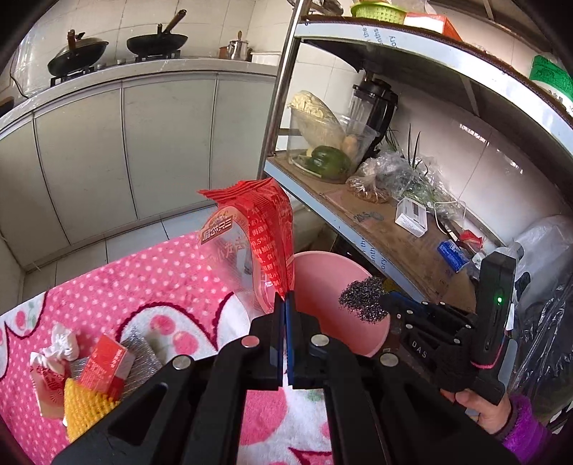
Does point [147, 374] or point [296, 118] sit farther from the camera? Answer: Of the two, point [147, 374] and point [296, 118], the farther is point [296, 118].
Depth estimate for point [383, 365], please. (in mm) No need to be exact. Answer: Seen from the camera, point [383, 365] lies at a depth of 63 millimeters.
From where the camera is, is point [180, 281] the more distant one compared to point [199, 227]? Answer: no
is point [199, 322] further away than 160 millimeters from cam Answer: yes
